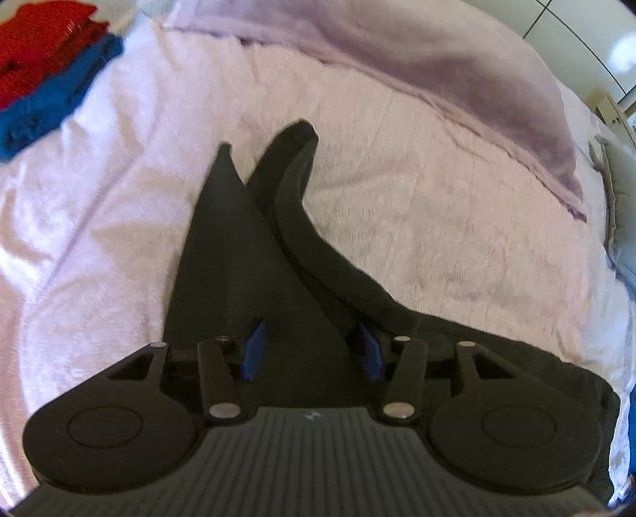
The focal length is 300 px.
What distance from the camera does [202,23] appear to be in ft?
0.930

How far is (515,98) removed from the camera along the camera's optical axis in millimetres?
304

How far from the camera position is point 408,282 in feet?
0.811

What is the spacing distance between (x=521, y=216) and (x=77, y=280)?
1.530ft

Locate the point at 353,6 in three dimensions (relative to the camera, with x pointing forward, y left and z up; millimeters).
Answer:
(275, -54, 317)

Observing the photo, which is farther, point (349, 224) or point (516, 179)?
point (516, 179)

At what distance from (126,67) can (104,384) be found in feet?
1.190

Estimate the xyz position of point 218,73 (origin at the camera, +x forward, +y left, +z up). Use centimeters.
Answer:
(27.5, 10.1, 20.4)

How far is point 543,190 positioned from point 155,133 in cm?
50.1

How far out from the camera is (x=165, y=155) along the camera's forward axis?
0.235 metres

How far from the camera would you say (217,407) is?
63 millimetres

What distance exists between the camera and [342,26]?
0.947 feet

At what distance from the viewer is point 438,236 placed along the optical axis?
0.269m

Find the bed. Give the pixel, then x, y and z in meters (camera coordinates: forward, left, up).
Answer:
(398,199), at (0.271, -0.083, 0.056)

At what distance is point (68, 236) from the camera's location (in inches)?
7.36

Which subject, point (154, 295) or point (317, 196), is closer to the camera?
point (154, 295)

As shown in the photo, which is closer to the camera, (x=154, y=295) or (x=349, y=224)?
(x=154, y=295)

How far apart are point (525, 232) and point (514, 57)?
288 millimetres
